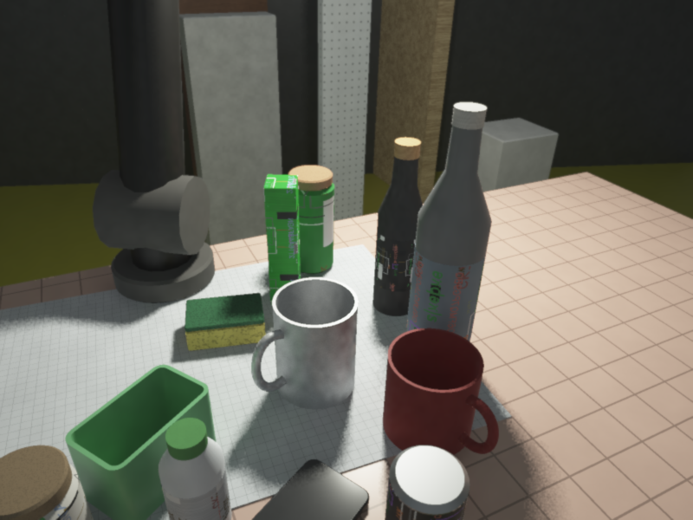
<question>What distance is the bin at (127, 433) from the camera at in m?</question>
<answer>Approx. 0.507 m.</answer>
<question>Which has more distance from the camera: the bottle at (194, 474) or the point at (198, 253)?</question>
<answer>The point at (198, 253).</answer>
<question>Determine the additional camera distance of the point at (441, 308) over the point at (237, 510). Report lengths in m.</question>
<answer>Approx. 0.100 m.</answer>
